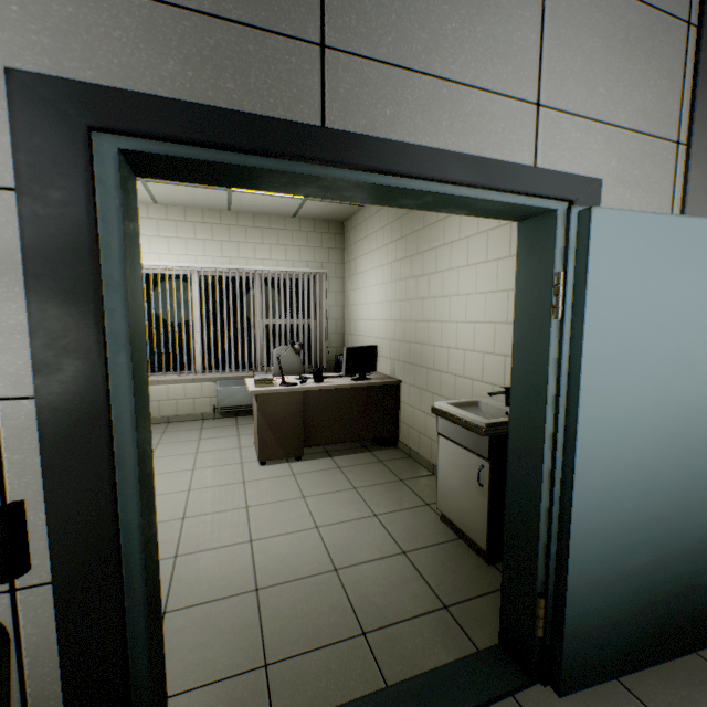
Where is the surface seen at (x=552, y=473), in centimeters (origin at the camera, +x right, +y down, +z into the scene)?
(83, 50, 147)

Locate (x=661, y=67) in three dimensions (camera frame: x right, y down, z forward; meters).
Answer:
(1.30, -1.21, 1.49)

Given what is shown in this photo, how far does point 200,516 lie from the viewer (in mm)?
2936

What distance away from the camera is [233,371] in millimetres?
5672

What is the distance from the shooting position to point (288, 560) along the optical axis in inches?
94.6

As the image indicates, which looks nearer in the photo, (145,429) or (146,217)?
(145,429)

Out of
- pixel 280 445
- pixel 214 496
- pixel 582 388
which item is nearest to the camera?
pixel 582 388

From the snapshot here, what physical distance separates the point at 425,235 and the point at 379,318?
147 centimetres

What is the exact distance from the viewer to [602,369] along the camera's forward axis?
1.39 m

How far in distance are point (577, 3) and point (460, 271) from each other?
6.51 feet

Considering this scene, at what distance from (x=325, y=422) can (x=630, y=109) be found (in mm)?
3581

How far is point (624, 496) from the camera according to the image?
1.49 meters

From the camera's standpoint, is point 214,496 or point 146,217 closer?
point 214,496

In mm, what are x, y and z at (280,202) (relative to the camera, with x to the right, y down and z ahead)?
(-1061, -2178, 5105)

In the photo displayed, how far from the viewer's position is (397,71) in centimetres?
110

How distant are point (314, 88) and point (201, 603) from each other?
100 inches

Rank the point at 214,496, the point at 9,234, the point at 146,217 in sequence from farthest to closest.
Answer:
the point at 146,217 → the point at 214,496 → the point at 9,234

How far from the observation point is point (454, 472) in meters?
2.62

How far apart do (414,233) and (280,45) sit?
10.3 feet

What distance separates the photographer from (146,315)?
518 cm

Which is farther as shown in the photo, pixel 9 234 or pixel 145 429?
pixel 145 429

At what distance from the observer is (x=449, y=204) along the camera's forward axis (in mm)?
1321

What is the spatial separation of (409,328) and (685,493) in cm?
284
